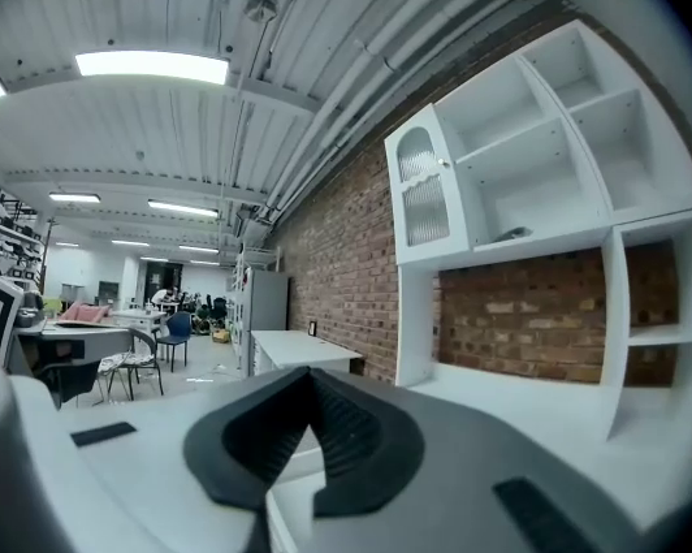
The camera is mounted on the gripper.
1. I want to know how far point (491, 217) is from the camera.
28.7 in
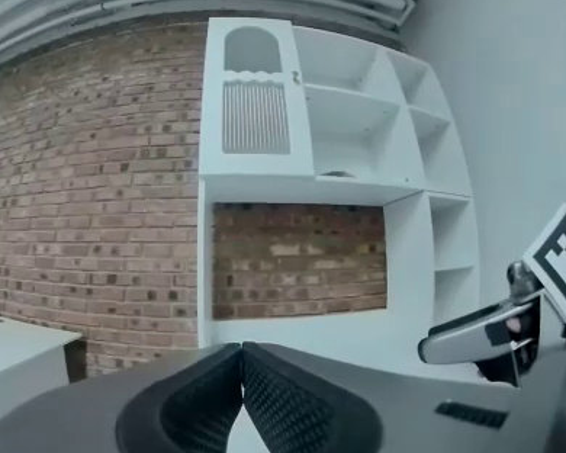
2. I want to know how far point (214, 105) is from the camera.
21.8 in
